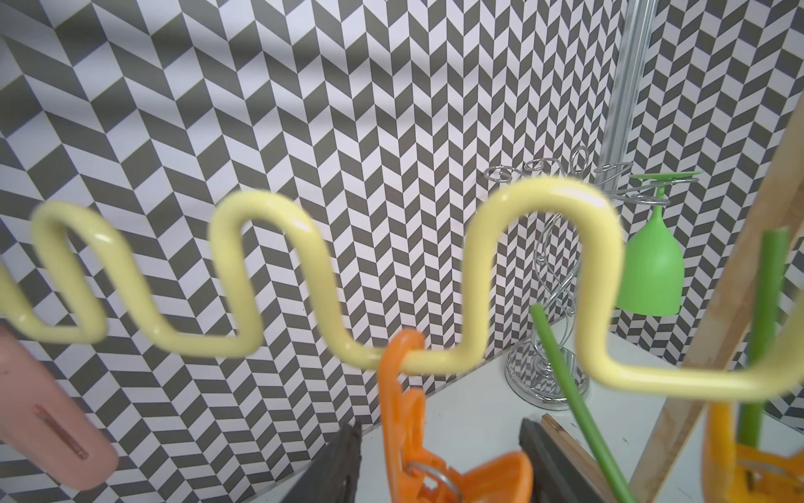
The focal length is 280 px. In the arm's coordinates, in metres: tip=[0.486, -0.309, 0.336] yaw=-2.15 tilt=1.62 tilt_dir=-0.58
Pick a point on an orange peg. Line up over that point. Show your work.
Orange peg: at (409, 431)
Going straight down, the gripper lands at: (425, 428)
Error right in the image ≈ -0.004 m
Error up in the image ≈ -0.011 m
Image right, in the arm's axes = (cos(yaw), sin(yaw)) = (cos(-2.15), sin(-2.15)) = (-0.547, -0.837)
Image up, in the arm's axes = (-sin(yaw), cos(yaw)) = (0.837, -0.547)
Move = error right * image right + error up * image up = -0.004 * (-0.547, -0.837) + (-0.011) * (0.837, -0.547) = (-0.007, 0.009) m
Goal = tip + move = (0.486, -0.309) + (-0.007, 0.009) = (0.479, -0.300) m
Distance to move = sqrt((-0.007)^2 + 0.009^2) = 0.011 m
Lined up before the move (within 0.02 m)? 0.011 < 0.02, so yes
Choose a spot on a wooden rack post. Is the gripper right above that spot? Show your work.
Wooden rack post: at (735, 305)
Going straight down, the gripper lands at: (425, 428)
Error right in the image ≈ 0.228 m
Error up in the image ≈ 0.112 m
Image right, in the arm's axes = (cos(yaw), sin(yaw)) = (cos(-2.15), sin(-2.15)) = (-0.547, -0.837)
Image up, in the arm's axes = (-sin(yaw), cos(yaw)) = (0.837, -0.547)
Move = error right * image right + error up * image up = 0.228 * (-0.547, -0.837) + 0.112 * (0.837, -0.547) = (-0.031, -0.252) m
Goal = tip + move = (0.486, -0.309) + (-0.031, -0.252) = (0.455, -0.561) m
Distance to move = sqrt((-0.031)^2 + (-0.252)^2) = 0.254 m
Lined up (within 0.02 m)? 0.254 >= 0.02, so no
